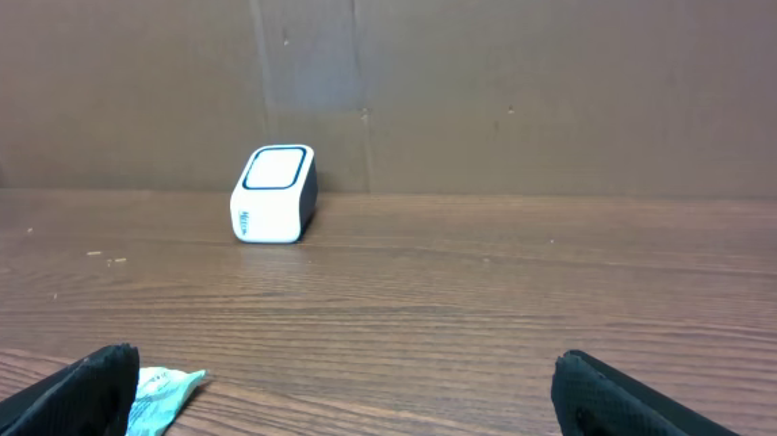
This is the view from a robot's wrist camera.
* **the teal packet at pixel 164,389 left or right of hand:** Left
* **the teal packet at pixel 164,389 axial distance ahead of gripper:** 7 in
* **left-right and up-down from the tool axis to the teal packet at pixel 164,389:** Left 5 in / down 7 in
